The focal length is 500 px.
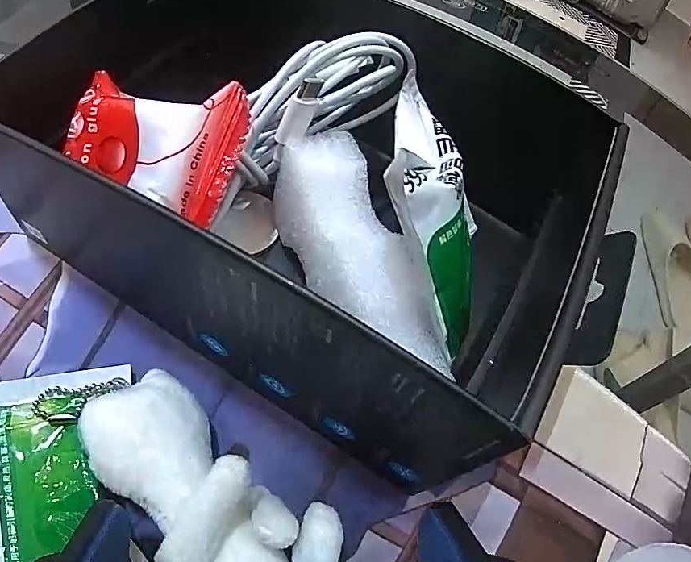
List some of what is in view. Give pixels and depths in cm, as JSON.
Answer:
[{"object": "black box", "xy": [249, 310], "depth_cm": 10.1}, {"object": "red-and-white pouch", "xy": [161, 147], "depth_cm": 12.5}]

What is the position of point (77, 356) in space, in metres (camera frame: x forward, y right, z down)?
(0.143, -0.087, 0.022)

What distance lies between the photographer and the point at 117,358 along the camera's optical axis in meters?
0.14

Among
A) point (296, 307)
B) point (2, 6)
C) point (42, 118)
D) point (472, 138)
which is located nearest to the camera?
point (296, 307)

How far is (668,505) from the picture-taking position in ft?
0.48

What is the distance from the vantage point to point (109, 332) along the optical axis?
0.15 m

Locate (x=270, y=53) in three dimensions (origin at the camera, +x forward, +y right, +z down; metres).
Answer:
(0.185, -0.027, -0.094)

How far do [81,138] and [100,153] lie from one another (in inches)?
0.40

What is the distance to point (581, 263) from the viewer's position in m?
0.10

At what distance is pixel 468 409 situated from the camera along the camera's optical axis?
80 millimetres

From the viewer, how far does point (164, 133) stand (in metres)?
0.12

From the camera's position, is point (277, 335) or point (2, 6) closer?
point (277, 335)

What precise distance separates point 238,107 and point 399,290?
67mm

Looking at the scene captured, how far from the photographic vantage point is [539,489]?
0.14m

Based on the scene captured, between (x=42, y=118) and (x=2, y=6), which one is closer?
(x=42, y=118)

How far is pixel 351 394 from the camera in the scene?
0.10 m

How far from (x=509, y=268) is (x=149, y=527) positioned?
151mm

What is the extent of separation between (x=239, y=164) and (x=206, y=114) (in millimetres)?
24
